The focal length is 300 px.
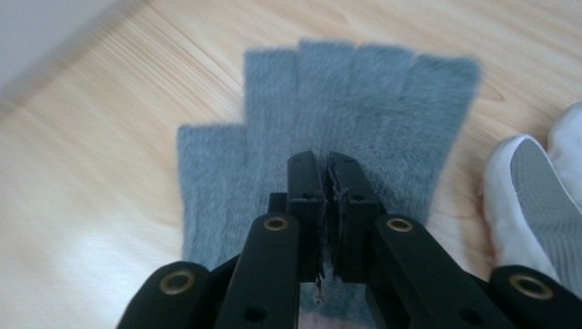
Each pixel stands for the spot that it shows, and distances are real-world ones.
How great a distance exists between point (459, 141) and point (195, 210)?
0.129 meters

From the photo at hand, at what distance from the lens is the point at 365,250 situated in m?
0.075

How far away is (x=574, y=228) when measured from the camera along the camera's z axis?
0.350 feet

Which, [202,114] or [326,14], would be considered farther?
[326,14]

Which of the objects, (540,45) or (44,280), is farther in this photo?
(540,45)

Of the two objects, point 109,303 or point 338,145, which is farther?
point 109,303

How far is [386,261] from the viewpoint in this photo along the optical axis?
62mm

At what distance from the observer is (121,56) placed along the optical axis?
18.1cm

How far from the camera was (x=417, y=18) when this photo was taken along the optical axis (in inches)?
7.09

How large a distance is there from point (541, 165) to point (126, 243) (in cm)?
18.1

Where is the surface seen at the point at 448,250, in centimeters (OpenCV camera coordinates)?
(6.9, 3.8, 13.0)

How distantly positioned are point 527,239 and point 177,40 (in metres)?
0.203

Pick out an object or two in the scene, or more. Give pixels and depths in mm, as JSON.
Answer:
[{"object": "pink ribbed cuff", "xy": [357, 108], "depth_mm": 101}]

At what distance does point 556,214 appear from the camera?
109mm

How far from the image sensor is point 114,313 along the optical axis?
0.421 feet

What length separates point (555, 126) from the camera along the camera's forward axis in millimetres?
125

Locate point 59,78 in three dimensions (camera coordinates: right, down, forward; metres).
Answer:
(-0.138, -0.051, 0.178)

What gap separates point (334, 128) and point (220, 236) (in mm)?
53
